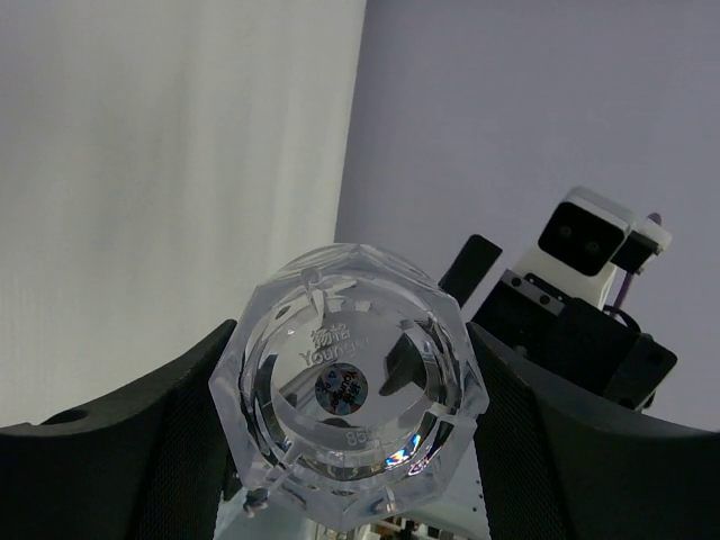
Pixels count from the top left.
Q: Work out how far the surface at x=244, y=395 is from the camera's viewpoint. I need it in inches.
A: 4.1 inches
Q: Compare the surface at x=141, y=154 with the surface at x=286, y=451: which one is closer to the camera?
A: the surface at x=286, y=451
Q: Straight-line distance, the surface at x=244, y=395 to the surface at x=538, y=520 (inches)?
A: 2.6 inches
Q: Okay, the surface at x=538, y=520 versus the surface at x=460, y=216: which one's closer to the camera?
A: the surface at x=538, y=520
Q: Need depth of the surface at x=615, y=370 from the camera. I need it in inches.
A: 9.3 inches
